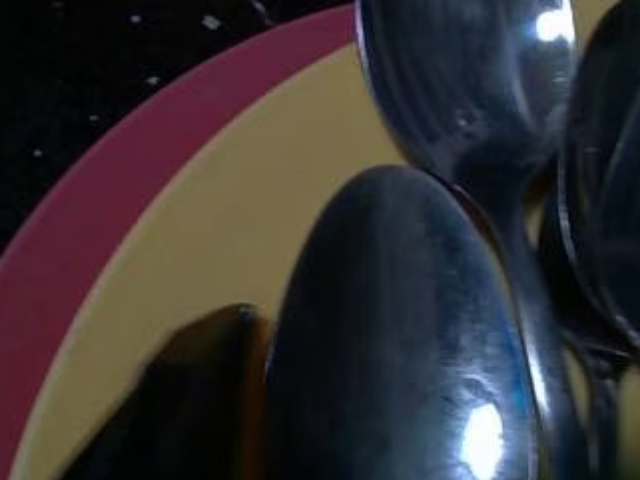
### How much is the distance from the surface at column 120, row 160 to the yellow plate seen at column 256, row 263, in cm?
2.9 centimetres.

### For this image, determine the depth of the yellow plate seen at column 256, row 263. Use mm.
116 millimetres.

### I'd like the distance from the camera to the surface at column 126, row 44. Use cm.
19.1 centimetres.

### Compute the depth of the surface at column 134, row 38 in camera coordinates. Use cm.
19.2 centimetres.

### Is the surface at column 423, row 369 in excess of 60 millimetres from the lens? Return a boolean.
True

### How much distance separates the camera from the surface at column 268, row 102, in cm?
13.0 centimetres.

